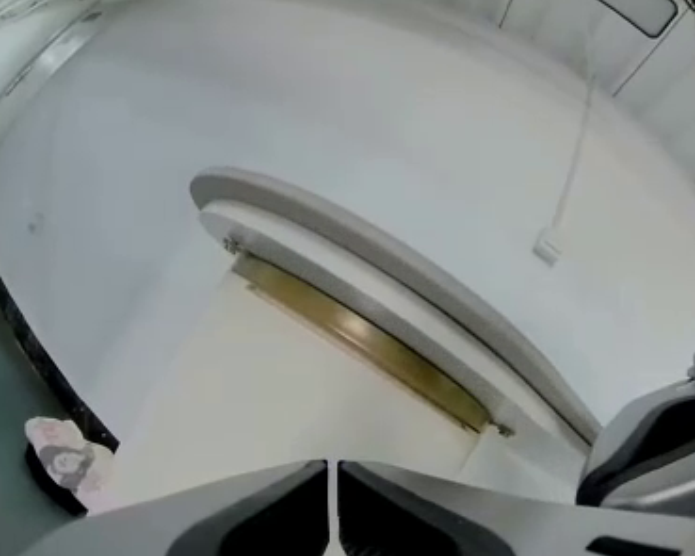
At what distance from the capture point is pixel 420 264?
0.137m

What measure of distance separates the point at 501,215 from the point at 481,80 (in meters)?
0.716

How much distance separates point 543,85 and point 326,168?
1.191m

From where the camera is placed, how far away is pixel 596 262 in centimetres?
83.7

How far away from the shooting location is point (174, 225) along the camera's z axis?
2.824 ft

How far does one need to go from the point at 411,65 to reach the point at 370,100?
328 mm

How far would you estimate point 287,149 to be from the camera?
940 millimetres

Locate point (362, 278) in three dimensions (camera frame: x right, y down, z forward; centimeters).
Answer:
(0.8, 0.0, 15.4)

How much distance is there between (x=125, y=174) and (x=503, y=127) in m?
1.483

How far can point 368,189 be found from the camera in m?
0.888

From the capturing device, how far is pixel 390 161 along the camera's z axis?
925 mm

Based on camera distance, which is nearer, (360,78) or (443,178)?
(443,178)

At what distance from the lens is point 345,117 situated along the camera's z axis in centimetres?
98.7

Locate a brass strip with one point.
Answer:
(362,334)

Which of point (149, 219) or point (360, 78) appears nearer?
point (149, 219)

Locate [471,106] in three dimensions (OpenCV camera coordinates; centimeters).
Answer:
(49.1, -69.9, 103.0)

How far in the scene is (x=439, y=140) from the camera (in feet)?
3.154

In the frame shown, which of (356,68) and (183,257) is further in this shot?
(356,68)
